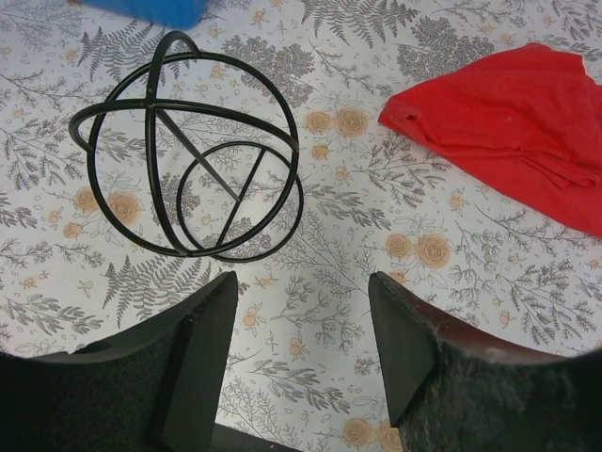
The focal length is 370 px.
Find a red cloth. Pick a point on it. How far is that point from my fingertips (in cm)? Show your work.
Where the fingertips would meet: pixel (302, 276), depth ≈ 14.9 cm
Red cloth: pixel (514, 118), depth ≈ 42.7 cm
Forward = object depth − fingertip depth = 42.7 − 14.9 = 27.8 cm
Right of the fingertips ≈ 24.7 cm
Down from the fingertips ≈ -15.0 cm
Straight-line distance = √(forward² + right² + down²) = √(27.8² + 24.7² + (-15.0)²) = 40.1 cm
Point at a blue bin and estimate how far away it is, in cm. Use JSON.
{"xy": [181, 14], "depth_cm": 43.6}
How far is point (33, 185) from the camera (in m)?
0.420
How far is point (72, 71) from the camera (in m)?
0.451
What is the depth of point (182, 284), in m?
0.404
